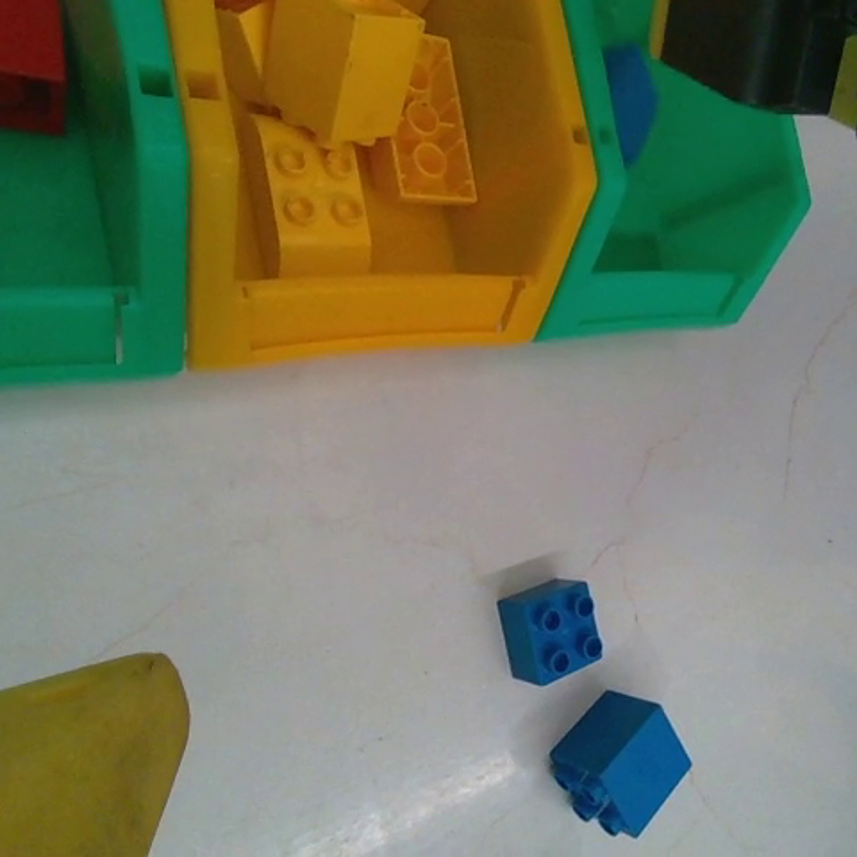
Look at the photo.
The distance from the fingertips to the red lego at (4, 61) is 20.0 centimetres.
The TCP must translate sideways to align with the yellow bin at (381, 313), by 4.6 centimetres to the left.
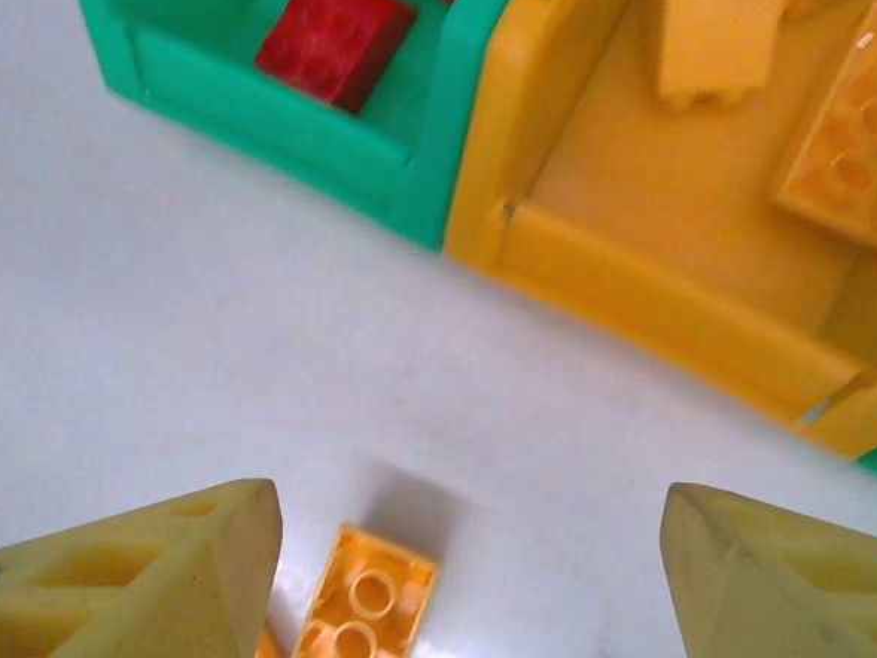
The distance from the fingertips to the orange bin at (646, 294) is 7.6 centimetres.
